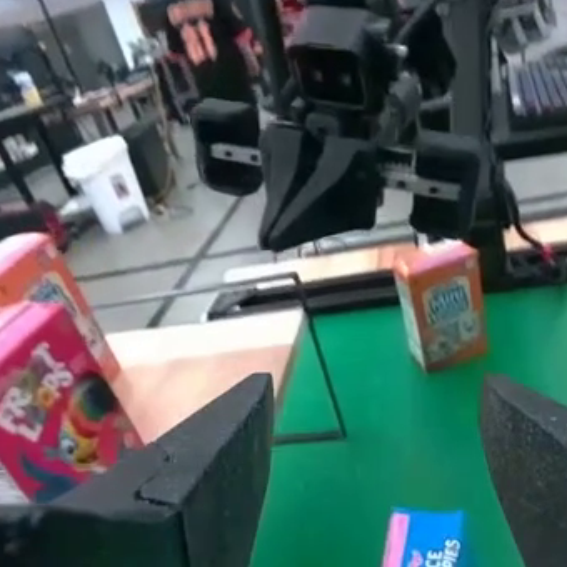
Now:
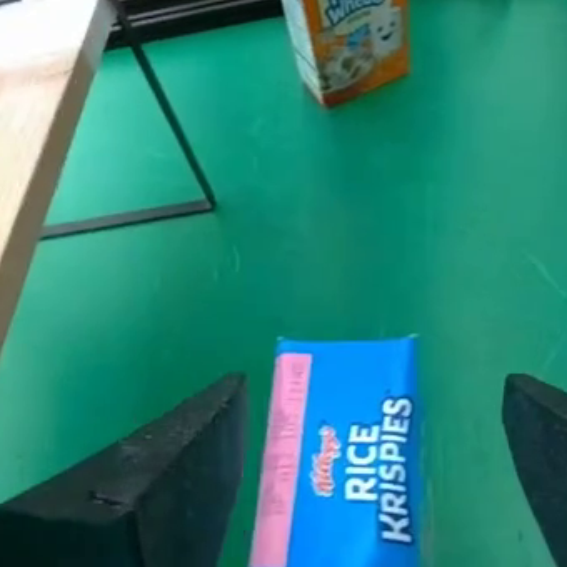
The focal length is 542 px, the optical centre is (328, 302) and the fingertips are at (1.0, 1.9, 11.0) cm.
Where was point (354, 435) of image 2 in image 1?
[429, 554]
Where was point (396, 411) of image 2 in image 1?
[451, 545]
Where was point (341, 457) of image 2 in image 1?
[422, 565]
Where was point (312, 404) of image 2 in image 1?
[409, 539]
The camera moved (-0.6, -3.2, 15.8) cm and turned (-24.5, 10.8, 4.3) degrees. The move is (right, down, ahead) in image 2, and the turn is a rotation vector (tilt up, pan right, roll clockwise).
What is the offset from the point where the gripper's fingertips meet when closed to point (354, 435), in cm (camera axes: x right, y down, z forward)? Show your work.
Match in image 1: (429, 554)
Lens distortion: small
Without the rotation = (429, 554) rotated by (24.5, -10.8, -4.3) degrees = (328, 300)
Shift in y = 300 - 435 = -135 px
Pixels from centre = 300 - 302 = -2 px
Depth = (focal length · move down - pixels from centre · move ahead) / shift = (542 · (-3.2) - (-2) · 15.8) / (-135) = (-1734.4 - (-31.6)) / (-135) = -1702.8 / (-135) = 12.6 cm
Right of the camera = (x - centre x) · depth / focal length = (354 - 328) · 12.6 / 542 = 0.6 cm
Down from the camera = (y - centre y) · depth / focal length = (435 - 302) · 12.6 / 542 = 3.1 cm
From the fingertips = (right, down, depth) - fingertips = (0.6, 3.1, 12.6) - (1.0, 1.9, 11.0) = (-0.4, 1.2, 1.6) cm
Between the fingers? maybe
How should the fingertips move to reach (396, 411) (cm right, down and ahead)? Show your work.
Match in image 1: (451, 545)
Lens distortion: small
Without the rotation = (451, 545) rotated by (24.5, -10.8, -4.3) degrees = (347, 291)
Shift in y = 291 - 411 = -120 px
Pixels from centre = 291 - 302 = -11 px
Depth = (focal length · move down - pixels from centre · move ahead) / shift = (542 · (-3.2) - (-11) · 15.8) / (-120) = (-1734.4 - (-173.8)) / (-120) = -1560.6 / (-120) = 13.0 cm
Right of the camera = (x - centre x) · depth / focal length = (396 - 328) · 13.0 / 542 = 1.6 cm
Down from the camera = (y - centre y) · depth / focal length = (411 - 302) · 13.0 / 542 = 2.6 cm
From the fingertips = (right, down, depth) - fingertips = (1.6, 2.6, 13.0) - (1.0, 1.9, 11.0) = (0.6, 0.7, 2.0) cm
Between the fingers? no
